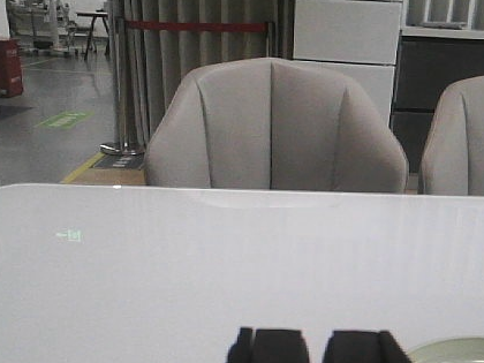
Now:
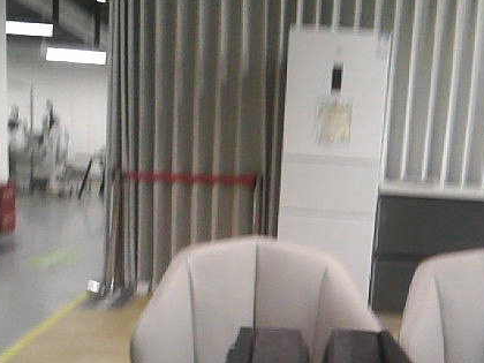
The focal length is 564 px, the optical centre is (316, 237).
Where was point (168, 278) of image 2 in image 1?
[179, 97]
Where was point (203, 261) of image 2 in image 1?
[214, 79]
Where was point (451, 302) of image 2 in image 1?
[478, 124]
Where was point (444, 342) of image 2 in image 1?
[469, 166]
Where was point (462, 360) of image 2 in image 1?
out of view
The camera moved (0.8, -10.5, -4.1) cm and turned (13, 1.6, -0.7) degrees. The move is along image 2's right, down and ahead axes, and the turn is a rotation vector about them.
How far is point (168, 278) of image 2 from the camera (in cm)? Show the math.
Same point in image 1: (179, 97)
Lens distortion: small
Without the rotation = (179, 97) rotated by (-13, -1.6, 0.7) degrees = (167, 226)
Disparity in y = 226 - 278 = -52 px
Pixels from centre = 226 - 237 = -11 px
Depth = (focal length * move down - pixels from centre * move ahead) / disparity = (564 * (-10.5) - (-11) * (-4.1)) / (-52) = (-5922 - 45.1) / (-52) = -5967.1 / (-52) = 114.8 cm
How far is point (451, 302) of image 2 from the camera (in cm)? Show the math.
Same point in image 1: (478, 124)
Lens distortion: small
Without the rotation = (478, 124) rotated by (-13, -1.6, 0.7) degrees = (459, 256)
Disparity in y = 256 - 302 = -46 px
Pixels from centre = 256 - 237 = 19 px
Depth = (focal length * move down - pixels from centre * move ahead) / disparity = (564 * (-10.5) - 19 * (-4.1)) / (-46) = (-5922 - (-77.9)) / (-46) = -5844.1 / (-46) = 127.0 cm
